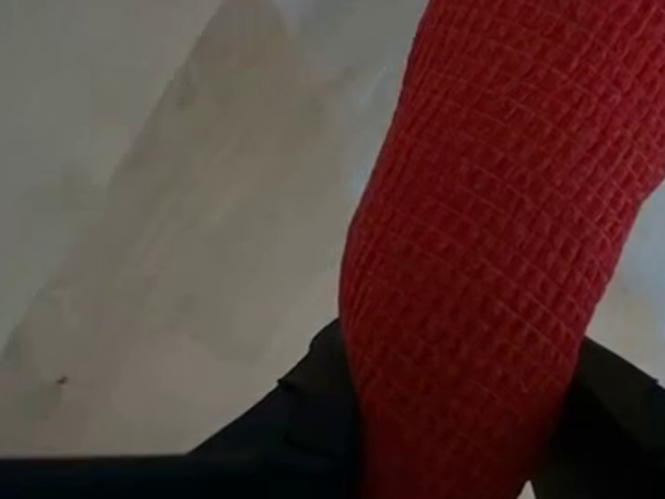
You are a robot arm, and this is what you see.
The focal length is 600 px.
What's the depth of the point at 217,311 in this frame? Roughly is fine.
Approx. 25 cm.
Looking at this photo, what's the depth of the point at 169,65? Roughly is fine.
Approx. 21 cm.
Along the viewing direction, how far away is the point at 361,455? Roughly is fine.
Approx. 7 cm.
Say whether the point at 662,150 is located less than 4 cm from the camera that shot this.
No.
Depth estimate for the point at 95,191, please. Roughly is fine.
Approx. 22 cm.
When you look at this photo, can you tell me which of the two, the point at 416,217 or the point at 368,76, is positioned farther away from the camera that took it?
The point at 368,76.
